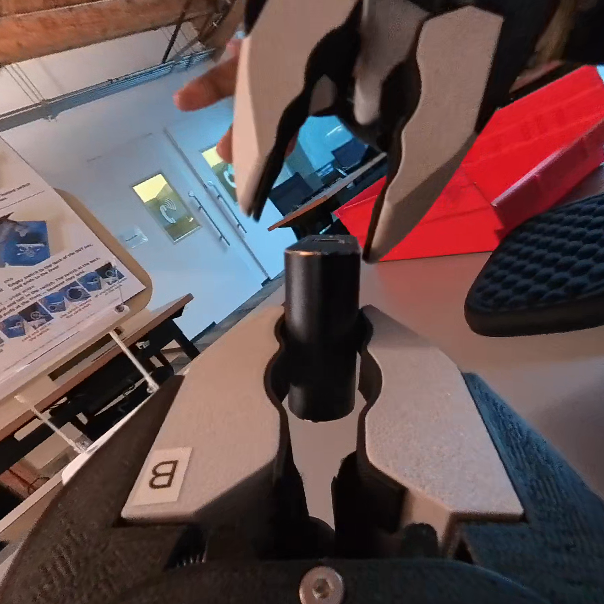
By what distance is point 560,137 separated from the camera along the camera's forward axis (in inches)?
17.51

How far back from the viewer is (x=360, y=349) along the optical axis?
0.115 m

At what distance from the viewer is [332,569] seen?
0.048 m

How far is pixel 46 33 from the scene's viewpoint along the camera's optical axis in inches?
159.38

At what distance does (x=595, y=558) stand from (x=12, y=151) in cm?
78.5

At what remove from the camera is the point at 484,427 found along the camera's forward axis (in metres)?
0.073

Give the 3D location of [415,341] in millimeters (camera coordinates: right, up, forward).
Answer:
(33, -13, 103)

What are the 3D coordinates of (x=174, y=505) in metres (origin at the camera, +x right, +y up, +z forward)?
(-0.022, -0.036, 0.062)

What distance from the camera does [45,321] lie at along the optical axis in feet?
1.783

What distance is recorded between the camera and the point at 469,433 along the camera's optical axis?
0.072 metres

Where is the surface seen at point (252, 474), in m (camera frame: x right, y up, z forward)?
(-0.009, -0.033, 0.066)

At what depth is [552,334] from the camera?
8.85 inches

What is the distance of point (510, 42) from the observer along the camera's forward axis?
0.131 metres

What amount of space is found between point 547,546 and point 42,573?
0.077 meters
